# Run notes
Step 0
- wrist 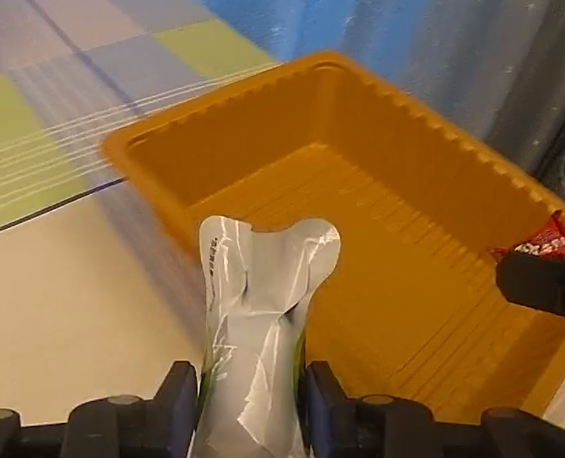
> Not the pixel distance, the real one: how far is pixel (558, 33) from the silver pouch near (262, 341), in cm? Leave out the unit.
127.1
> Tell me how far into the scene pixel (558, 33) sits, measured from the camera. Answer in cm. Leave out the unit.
115.3
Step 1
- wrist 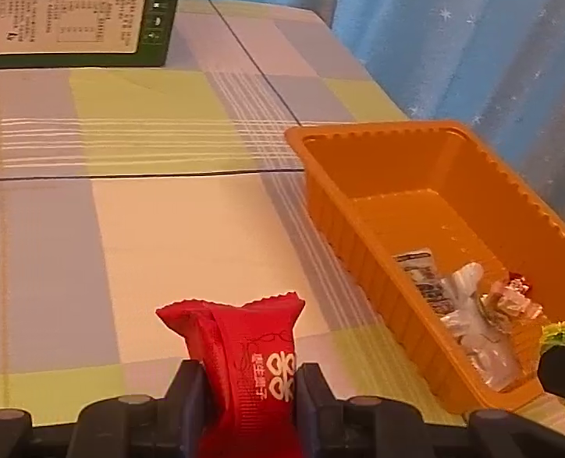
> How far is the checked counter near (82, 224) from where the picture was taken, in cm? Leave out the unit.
41.1
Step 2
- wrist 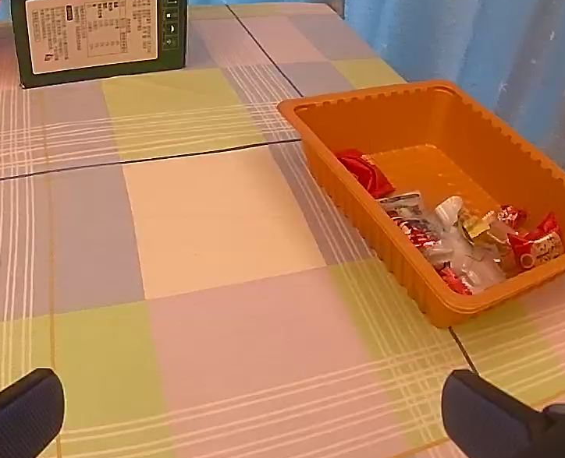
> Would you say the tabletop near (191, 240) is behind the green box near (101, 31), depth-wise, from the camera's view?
no
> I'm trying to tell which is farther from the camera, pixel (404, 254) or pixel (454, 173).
pixel (454, 173)
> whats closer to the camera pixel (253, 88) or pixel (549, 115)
pixel (253, 88)
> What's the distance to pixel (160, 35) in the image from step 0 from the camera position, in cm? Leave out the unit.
53.8
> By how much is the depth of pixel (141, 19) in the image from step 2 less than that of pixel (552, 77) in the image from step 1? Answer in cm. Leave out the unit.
40.8
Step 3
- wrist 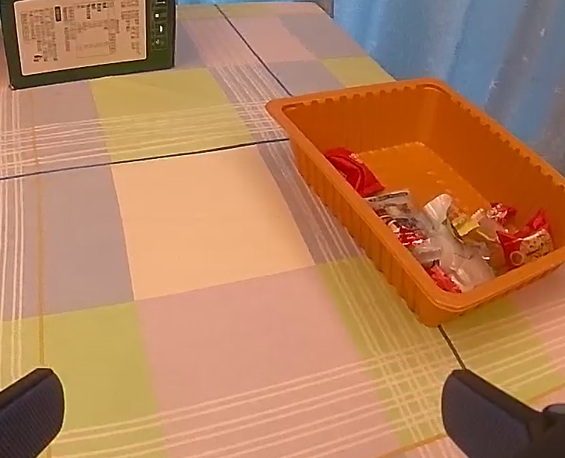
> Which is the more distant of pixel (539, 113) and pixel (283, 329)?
pixel (539, 113)
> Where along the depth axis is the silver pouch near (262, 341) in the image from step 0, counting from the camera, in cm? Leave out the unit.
14.9
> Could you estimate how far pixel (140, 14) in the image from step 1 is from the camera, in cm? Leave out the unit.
55.0
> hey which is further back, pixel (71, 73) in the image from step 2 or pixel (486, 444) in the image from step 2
pixel (71, 73) in the image from step 2
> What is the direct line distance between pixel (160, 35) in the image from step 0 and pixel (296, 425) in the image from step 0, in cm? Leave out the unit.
47.9
